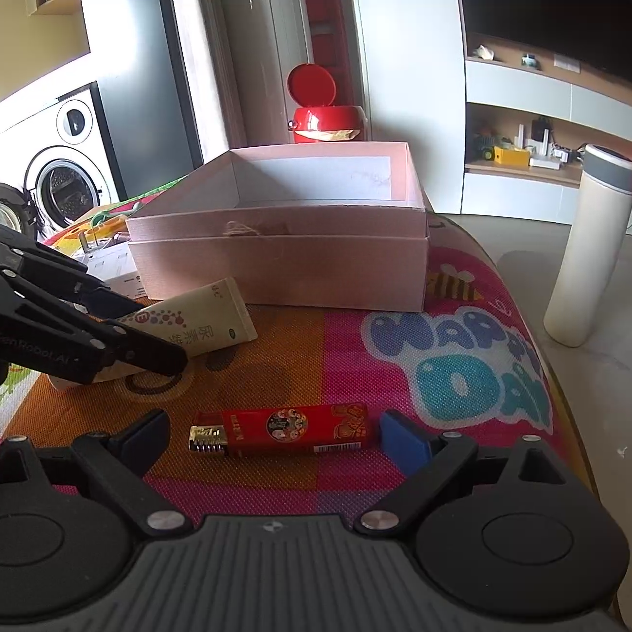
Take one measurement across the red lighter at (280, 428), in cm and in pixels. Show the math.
Real size ≈ 1.9 cm
Opposite edges: (280, 408), (282, 451)
Apparent size = sqrt((282 - 280)^2 + (451 - 408)^2) = 43 px
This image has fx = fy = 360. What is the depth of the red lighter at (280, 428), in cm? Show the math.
Distance = focal length * real size / apparent size = 360 * 1.9 / 43 = 15.9 cm
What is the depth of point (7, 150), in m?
1.177
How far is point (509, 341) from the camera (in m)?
0.197
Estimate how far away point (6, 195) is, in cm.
120.9
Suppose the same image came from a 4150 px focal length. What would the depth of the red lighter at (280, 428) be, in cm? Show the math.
Distance = focal length * real size / apparent size = 4150 * 1.9 / 43 = 183.4 cm
